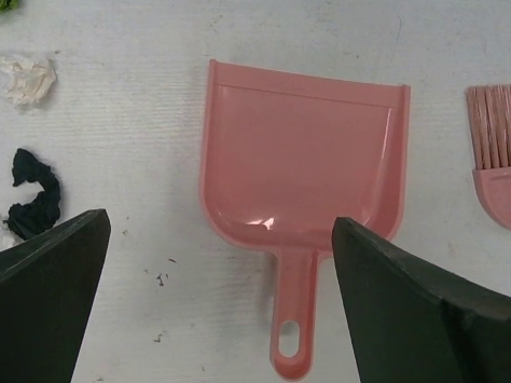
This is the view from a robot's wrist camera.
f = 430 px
> How much is the width of the handle at column 295, row 287? No need to be exact. Answer in a sentence.
The physical width of the handle at column 295, row 287 comes out to 26 millimetres.
> How big is the handle at column 295, row 287 along its longest side? No need to be exact. Answer in a sentence.
Along its longest axis, the handle at column 295, row 287 measures 79 millimetres.
> What depth would a depth sensor at the camera report for the pink dustpan at column 305, row 152? No need to be exact. Answer in a sentence.
The distance between the lens and the pink dustpan at column 305, row 152 is 307 millimetres.
> depth of the handle at column 295, row 287
No need to be exact. Answer in a sentence.
The handle at column 295, row 287 has a depth from the camera of 277 millimetres.
